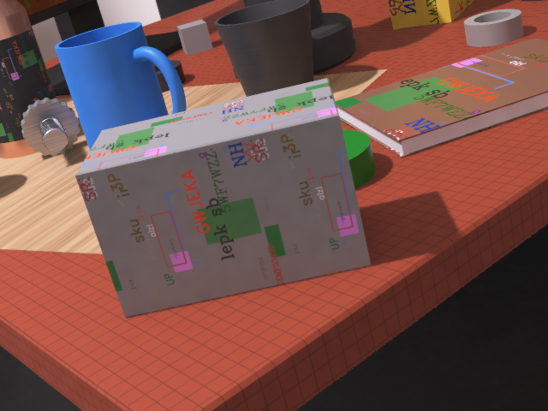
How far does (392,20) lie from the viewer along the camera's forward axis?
2.766 ft

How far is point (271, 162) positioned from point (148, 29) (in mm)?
897

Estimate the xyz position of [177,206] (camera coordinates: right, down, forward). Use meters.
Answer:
(-0.045, 0.001, 0.386)

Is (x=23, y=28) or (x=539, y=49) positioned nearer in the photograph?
(x=539, y=49)

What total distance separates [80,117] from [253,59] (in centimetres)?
14.7

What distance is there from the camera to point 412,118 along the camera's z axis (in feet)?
1.792

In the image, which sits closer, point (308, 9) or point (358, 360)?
point (358, 360)

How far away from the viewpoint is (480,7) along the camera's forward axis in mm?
850

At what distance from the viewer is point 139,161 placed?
377 millimetres

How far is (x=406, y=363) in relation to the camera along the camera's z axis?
1.677 m

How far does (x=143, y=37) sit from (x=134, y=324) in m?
0.285

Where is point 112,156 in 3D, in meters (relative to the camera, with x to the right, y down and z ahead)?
(-0.077, -0.023, 0.391)

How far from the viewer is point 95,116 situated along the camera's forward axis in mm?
613

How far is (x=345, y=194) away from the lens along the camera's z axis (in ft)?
1.263

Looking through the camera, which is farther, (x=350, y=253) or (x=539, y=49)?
(x=539, y=49)

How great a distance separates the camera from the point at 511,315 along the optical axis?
5.724 ft

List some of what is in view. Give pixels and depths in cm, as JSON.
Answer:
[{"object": "block", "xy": [194, 37], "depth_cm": 97.0}, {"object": "box", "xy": [224, 199], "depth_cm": 38.5}]

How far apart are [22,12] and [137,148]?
0.380 meters
